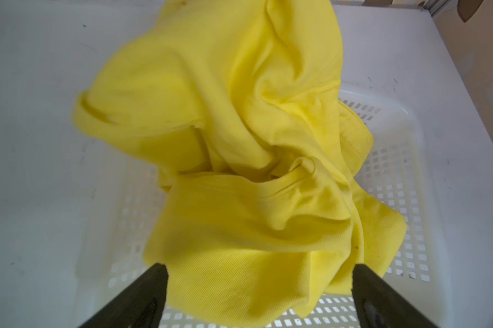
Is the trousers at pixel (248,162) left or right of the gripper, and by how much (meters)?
Left: 0.012 m.
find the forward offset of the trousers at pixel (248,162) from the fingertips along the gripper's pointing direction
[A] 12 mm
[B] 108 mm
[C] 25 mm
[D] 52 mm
B
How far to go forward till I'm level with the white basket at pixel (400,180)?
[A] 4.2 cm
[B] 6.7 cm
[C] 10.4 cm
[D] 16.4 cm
D
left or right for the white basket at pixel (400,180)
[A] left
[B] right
B
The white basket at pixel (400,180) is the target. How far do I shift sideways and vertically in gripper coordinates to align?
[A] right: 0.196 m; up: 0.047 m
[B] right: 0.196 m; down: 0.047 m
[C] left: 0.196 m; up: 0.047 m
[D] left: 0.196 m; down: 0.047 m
B
